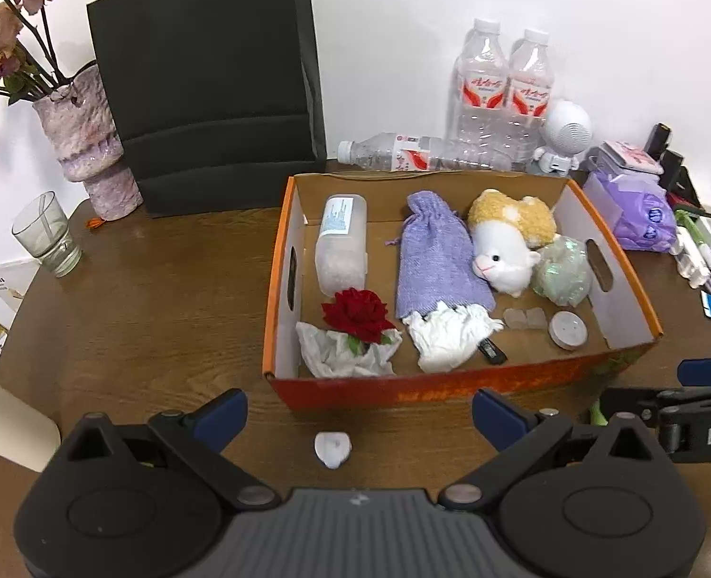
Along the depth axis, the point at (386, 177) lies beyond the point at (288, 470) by 11.8 centimeters.
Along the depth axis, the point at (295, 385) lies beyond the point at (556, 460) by 14.8 centimeters.
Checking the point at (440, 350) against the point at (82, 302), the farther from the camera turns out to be the point at (82, 302).
